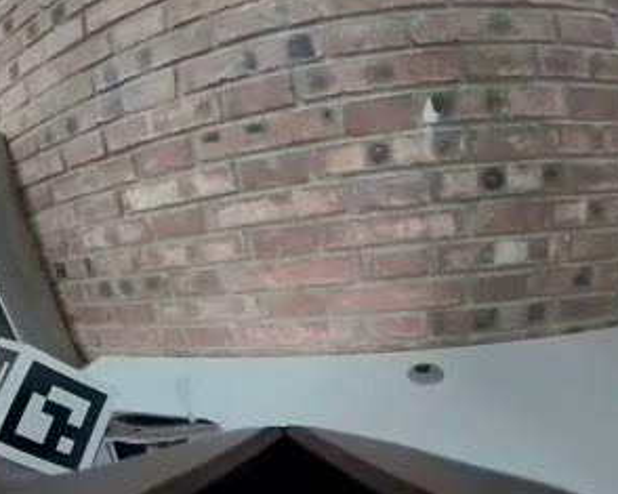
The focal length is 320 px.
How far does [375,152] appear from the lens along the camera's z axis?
1.548ft

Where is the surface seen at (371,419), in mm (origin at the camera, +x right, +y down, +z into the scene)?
(93, 247, 421)

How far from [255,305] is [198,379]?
182mm

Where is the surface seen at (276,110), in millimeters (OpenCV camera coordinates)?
(-48, -210, 473)

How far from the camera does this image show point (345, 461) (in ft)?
0.247

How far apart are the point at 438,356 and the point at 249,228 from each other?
397 millimetres

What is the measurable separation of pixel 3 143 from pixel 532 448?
1.110 m

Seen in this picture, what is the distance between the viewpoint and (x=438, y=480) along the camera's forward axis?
0.209 feet

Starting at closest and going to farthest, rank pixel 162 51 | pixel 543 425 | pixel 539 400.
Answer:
1. pixel 543 425
2. pixel 539 400
3. pixel 162 51

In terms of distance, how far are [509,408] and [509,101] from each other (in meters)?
0.445

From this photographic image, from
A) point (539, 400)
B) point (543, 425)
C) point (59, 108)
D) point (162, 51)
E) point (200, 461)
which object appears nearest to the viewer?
point (200, 461)

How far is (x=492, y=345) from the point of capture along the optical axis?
1.728 ft

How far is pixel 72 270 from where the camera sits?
0.609 m

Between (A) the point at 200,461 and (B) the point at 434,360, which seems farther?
(B) the point at 434,360

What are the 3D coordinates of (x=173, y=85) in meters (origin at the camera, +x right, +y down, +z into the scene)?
(-0.217, -0.270, 0.474)

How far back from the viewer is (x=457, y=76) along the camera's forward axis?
425mm

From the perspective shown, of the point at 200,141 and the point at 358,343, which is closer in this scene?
the point at 200,141

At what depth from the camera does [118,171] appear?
0.529 meters

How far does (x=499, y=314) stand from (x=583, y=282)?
0.559ft

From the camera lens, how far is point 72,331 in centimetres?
66.4

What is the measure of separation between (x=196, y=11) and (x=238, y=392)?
63.6 cm

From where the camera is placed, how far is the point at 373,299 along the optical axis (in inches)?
21.22

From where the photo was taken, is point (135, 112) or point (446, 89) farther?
point (135, 112)
